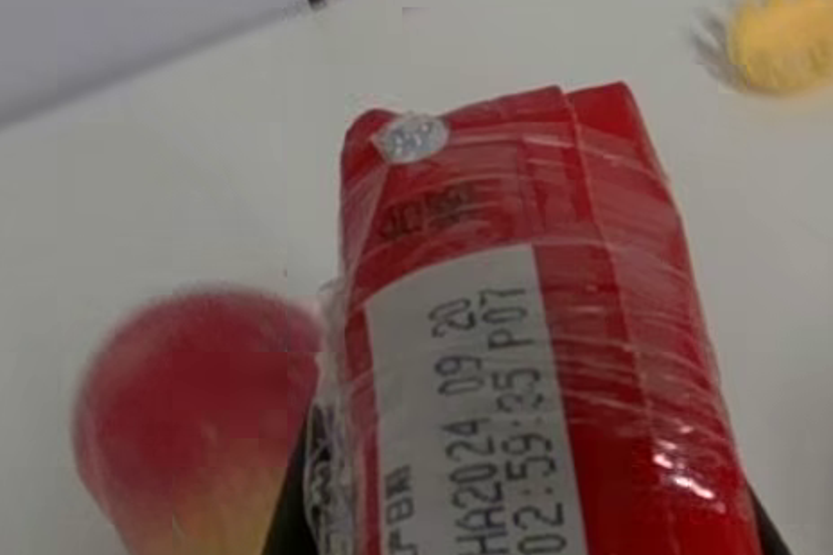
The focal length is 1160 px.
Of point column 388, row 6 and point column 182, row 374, point column 388, row 6 is lower.
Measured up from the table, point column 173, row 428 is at 6.7 centimeters.
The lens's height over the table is 26.0 centimeters.
